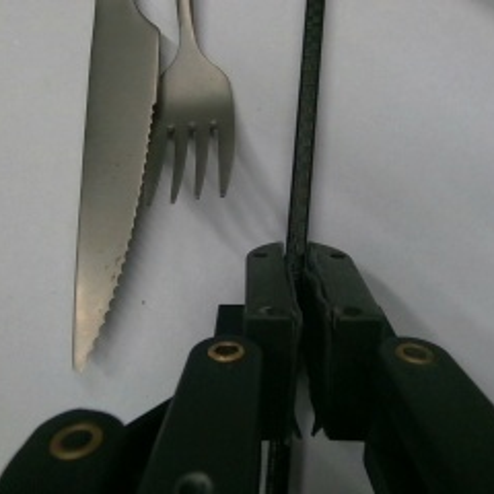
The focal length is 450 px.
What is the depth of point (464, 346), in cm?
10.3
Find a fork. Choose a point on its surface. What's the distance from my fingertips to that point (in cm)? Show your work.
Where the fingertips would meet: at (283, 273), depth ≈ 11.2 cm
Fork: at (196, 99), depth ≈ 12.3 cm
Forward = object depth - fingertip depth = 12.3 - 11.2 = 1.1 cm
Right of the fingertips ≈ -2.3 cm
Down from the fingertips ≈ -4.7 cm
Distance = √(forward² + right² + down²) = √(1.1² + (-2.3)² + (-4.7)²) = 5.3 cm
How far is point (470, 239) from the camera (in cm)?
11.1
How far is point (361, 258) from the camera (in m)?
0.11
